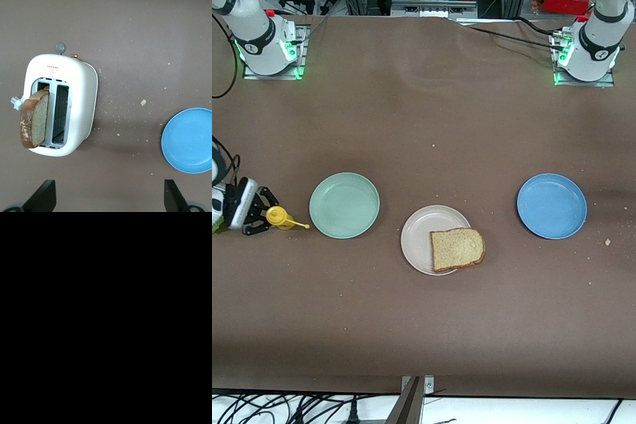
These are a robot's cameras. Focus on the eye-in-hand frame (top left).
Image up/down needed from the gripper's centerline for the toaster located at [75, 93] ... Up.
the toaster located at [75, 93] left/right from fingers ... 8.6 cm left.
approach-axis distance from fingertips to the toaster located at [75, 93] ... 22.6 cm.
